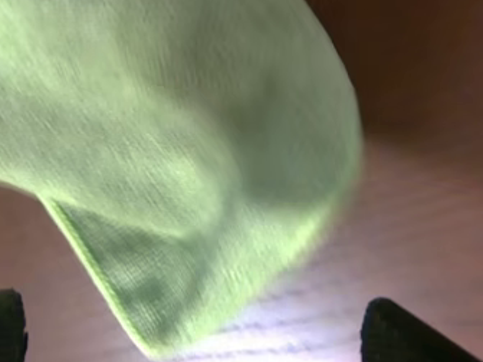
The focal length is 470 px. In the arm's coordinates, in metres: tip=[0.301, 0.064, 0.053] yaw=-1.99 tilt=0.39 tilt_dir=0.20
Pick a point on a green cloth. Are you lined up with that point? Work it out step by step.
Green cloth: pixel (69, 49)
Spot straight below the gripper: (225, 262)
Gap right in the image ≈ -0.055 m
Gap up in the image ≈ 0.064 m
Image right, in the arm's axes = (cos(yaw), sin(yaw)) = (cos(-1.99), sin(-1.99)) = (-0.407, -0.913)
Image up, in the arm's axes = (-sin(yaw), cos(yaw)) = (0.913, -0.407)
Move = gap right · image right + gap up · image up = -0.055 · (-0.407, -0.913) + 0.064 · (0.913, -0.407) = (0.081, 0.024) m
Goal = tip + move = (0.301, 0.064) + (0.081, 0.024) = (0.382, 0.088) m
Distance to move = √(0.081² + 0.024²) = 0.084 m
Lined up (within 0.02 m)? 0.084 ≥ 0.02, so no
